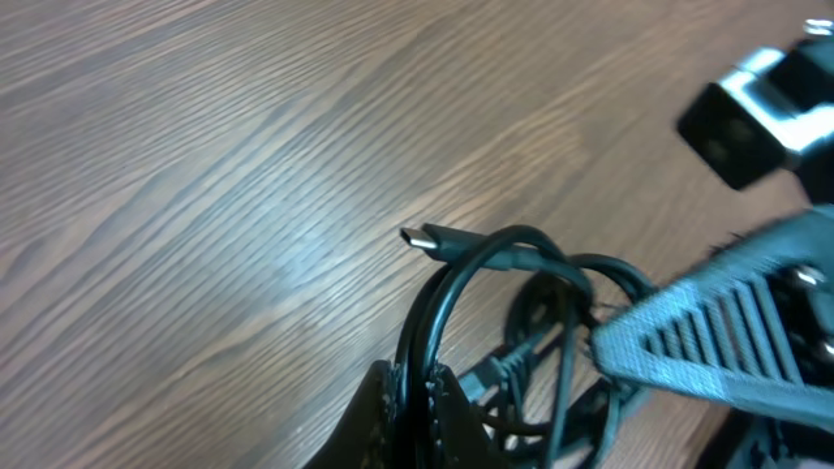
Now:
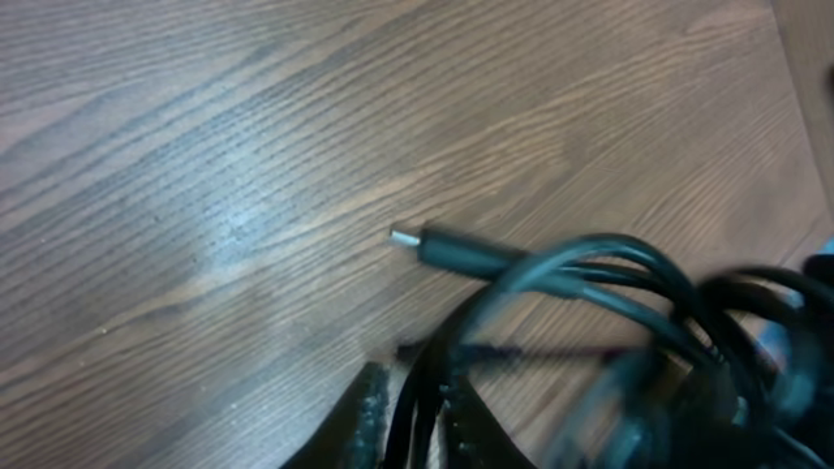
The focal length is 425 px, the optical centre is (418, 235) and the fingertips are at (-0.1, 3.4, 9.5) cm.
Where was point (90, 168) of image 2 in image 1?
[152, 238]
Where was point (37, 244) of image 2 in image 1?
[120, 308]
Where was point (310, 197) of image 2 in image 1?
[339, 231]
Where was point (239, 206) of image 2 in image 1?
[278, 250]
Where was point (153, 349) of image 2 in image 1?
[222, 387]
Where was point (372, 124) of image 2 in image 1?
[385, 155]
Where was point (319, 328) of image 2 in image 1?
[366, 349]
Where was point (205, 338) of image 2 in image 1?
[265, 371]
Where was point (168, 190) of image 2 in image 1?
[217, 246]
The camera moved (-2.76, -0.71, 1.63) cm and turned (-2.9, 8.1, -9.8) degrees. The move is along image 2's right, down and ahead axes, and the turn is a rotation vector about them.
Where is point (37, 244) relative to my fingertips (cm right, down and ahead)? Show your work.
Same point in image 1: (120, 308)
Lens distortion: small
With the camera's turn undone = (120, 308) rotated by (2.9, -8.1, 9.8) degrees = (14, 230)
Disparity in x = 14 - 37 = -23 px
Pixels from centre = 14 - 418 = -404 px
Depth = (focal length × move right - pixels from centre × move ahead) / disparity = (425 × (-2.76) - (-404) × 1.63) / (-23) = (-1173 - (-658.52)) / (-23) = -514.48 / (-23) = 22.4 cm
Right of the camera ≈ -20.4 cm
Down from the camera ≈ 0.5 cm
Offset = (right, down, depth) - fingertips = (-20.4, 0.5, 22.4) - (-0.1, 3.4, 9.5) = (-20.3, -2.9, 12.9) cm
Between the fingers? no
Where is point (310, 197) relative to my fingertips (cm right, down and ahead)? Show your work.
Same point in image 1: (339, 231)
Lens distortion: small
With the camera's turn undone = (339, 231) rotated by (2.9, -8.1, 9.8) degrees = (279, 190)
Disparity in x = 279 - 310 = -31 px
Pixels from centre = 279 - 418 = -139 px
Depth = (focal length × move right - pixels from centre × move ahead) / disparity = (425 × (-2.76) - (-139) × 1.63) / (-31) = (-1173 - (-226.57)) / (-31) = -946.43 / (-31) = 30.5 cm
Right of the camera = (x - centre x) × depth / focal length = (310 - 418) × 30.5 / 425 = -7.8 cm
Down from the camera = (y - centre y) × depth / focal length = (197 - 235) × 30.5 / 425 = -2.7 cm
Offset = (right, down, depth) - fingertips = (-7.8, -2.7, 30.5) - (-0.1, 3.4, 9.5) = (-7.7, -6.1, 21.0) cm
Between the fingers? no
